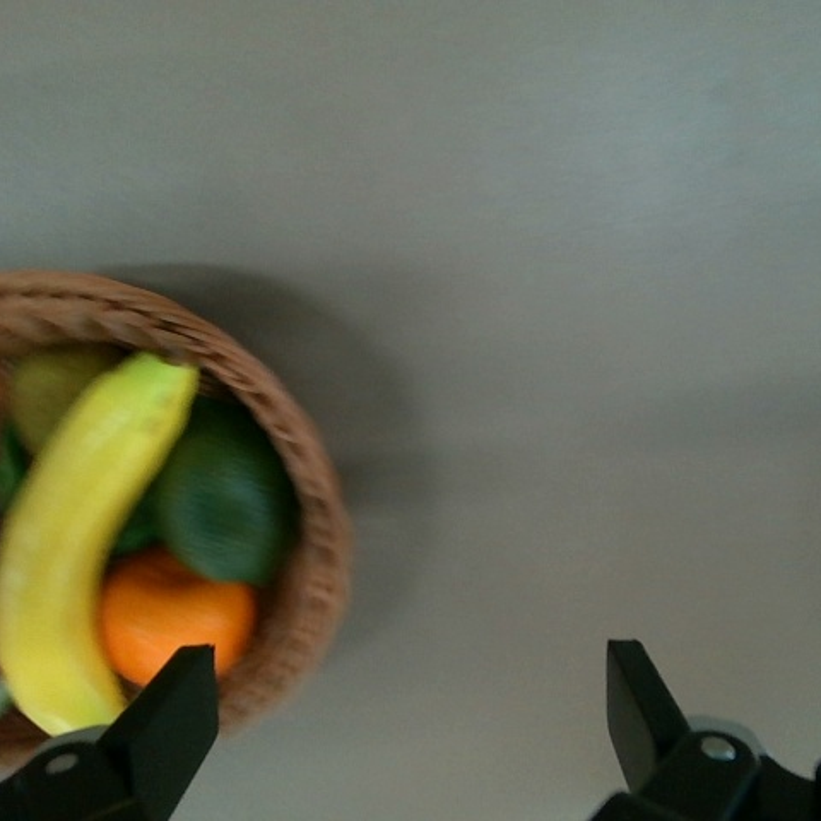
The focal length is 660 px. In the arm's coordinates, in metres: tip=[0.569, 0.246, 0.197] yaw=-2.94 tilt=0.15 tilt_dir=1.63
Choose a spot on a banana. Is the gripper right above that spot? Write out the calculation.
Banana: at (106, 448)
Spot straight below the gripper: (439, 426)
Gap right in the picture ≈ -0.131 m
Gap up in the picture ≈ 0.019 m, after correcting for the viewing angle (in raw pixels, the point is below the landing spot)
Picture right, in the arm's axes = (cos(yaw), sin(yaw)) = (cos(-2.94), sin(-2.94)) = (-0.980, -0.200)
Picture up, in the arm's axes = (-sin(yaw), cos(yaw)) = (0.200, -0.980)
Move = gap right * picture right + gap up * picture up = -0.131 * (-0.980, -0.200) + 0.019 * (0.200, -0.980) = (0.132, 0.008) m
New position = tip + move = (0.569, 0.246) + (0.132, 0.008) = (0.701, 0.254) m
Distance to move = sqrt(0.132^2 + 0.008^2) = 0.132 m
Lined up (within 0.02 m)? 0.132 >= 0.02, so no
